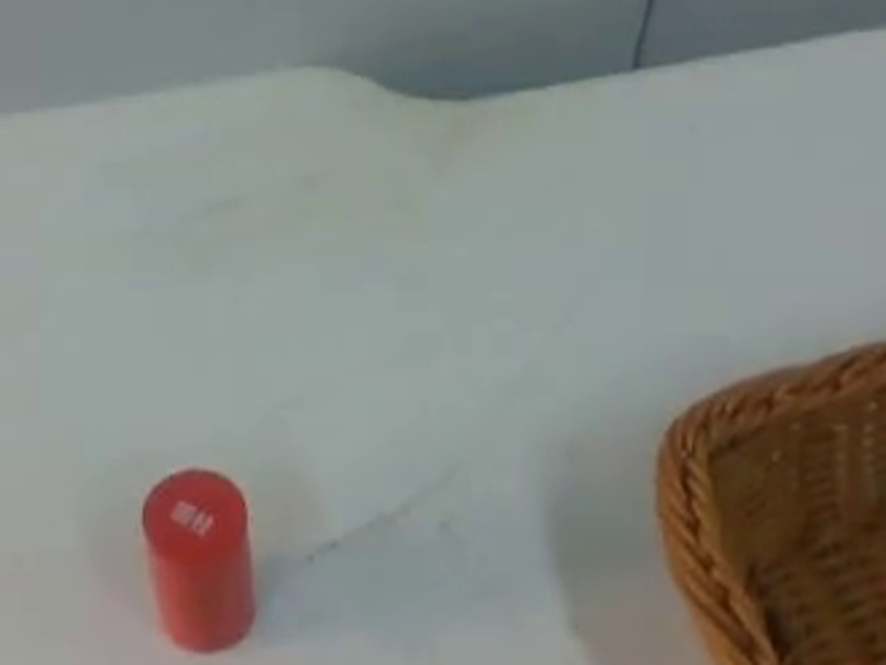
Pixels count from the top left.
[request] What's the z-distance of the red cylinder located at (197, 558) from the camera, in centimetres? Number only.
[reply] 45.3
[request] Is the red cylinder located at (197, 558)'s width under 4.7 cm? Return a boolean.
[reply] True
